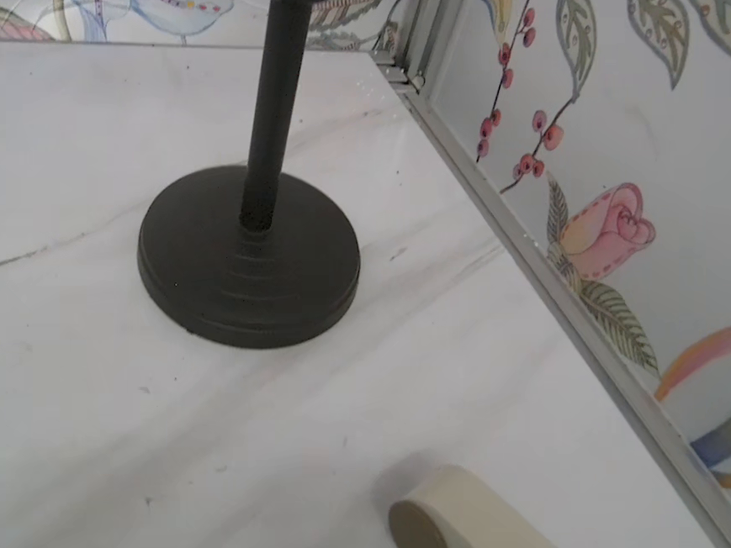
How far is the point at (x=145, y=82) from me, looking through this camera?
A. 56 cm
B. 82 cm
C. 38 cm
C
What distance is the point at (x=466, y=281) from the camera at?
A. 100 cm
B. 32 cm
C. 177 cm
D. 57 cm
B
Compute the depth of the point at (x=167, y=498) in camera coordinates.
A. 91 cm
B. 9 cm
C. 20 cm
D. 42 cm
C
